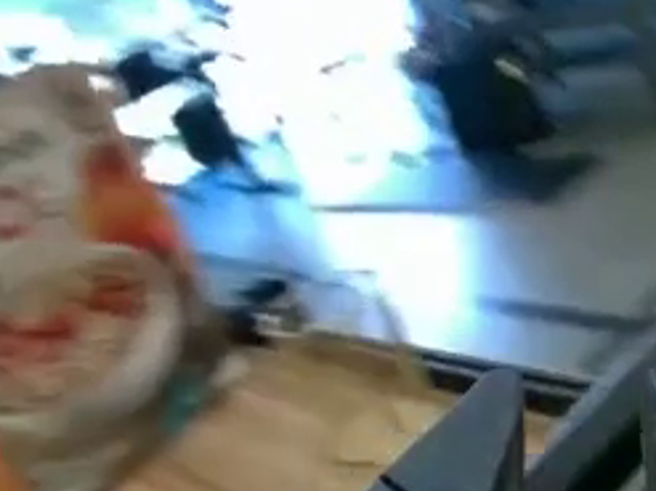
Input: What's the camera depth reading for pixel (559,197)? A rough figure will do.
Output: ~10 feet
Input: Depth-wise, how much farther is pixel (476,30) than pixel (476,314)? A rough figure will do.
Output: ~4 feet
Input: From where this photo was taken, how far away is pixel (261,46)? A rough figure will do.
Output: ~13 feet
